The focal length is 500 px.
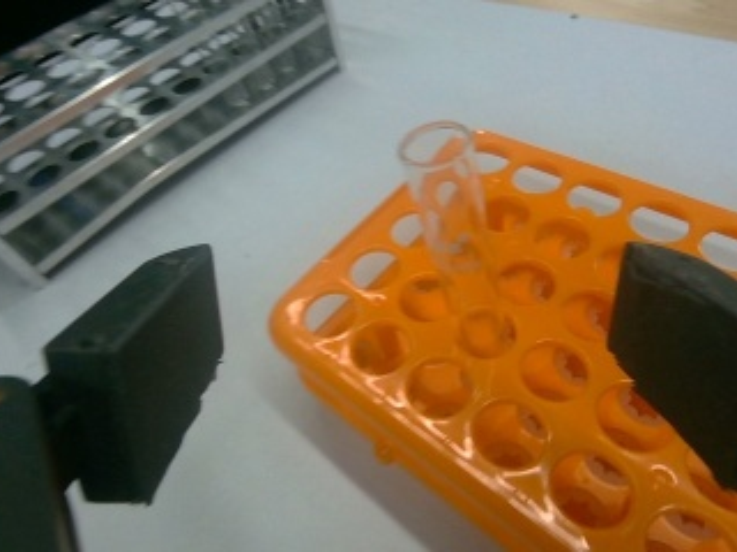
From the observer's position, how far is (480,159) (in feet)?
0.66

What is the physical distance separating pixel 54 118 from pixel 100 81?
29 millimetres

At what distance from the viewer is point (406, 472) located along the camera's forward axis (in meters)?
0.17

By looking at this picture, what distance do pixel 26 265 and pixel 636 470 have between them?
284mm

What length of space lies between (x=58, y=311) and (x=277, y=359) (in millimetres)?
128

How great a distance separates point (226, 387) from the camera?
210 mm

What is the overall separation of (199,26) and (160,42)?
0.02m

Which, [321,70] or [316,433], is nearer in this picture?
[316,433]

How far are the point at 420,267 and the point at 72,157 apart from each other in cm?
20.2

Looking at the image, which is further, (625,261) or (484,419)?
(484,419)

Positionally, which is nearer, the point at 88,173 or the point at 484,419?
the point at 484,419

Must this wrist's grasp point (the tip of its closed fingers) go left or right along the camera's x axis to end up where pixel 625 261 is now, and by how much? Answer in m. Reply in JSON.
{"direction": "right", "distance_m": 0.035}

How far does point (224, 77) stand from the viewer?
0.967 ft

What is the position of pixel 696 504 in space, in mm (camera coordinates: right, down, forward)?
(74, 51, 110)

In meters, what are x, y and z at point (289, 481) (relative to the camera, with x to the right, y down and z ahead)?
(-0.028, 0.074, 0.180)

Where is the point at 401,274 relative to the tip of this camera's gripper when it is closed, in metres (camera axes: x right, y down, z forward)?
(0.000, -0.007, 0.056)

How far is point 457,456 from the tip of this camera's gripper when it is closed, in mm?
44

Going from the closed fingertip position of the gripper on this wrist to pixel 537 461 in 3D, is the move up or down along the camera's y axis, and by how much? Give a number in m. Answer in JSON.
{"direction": "down", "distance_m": 0.039}

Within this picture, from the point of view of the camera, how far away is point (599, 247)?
6.27 inches

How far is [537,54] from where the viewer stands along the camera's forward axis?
32.7 cm

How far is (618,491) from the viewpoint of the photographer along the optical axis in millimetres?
118

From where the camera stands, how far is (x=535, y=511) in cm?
11.6

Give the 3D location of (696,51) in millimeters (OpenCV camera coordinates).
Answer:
(199, -136, 296)

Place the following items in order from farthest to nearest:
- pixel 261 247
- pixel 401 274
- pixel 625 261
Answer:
pixel 261 247, pixel 401 274, pixel 625 261

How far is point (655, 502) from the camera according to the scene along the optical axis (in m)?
0.11

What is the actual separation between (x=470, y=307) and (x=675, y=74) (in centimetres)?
23.7

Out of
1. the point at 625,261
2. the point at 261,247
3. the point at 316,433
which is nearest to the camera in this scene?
the point at 625,261
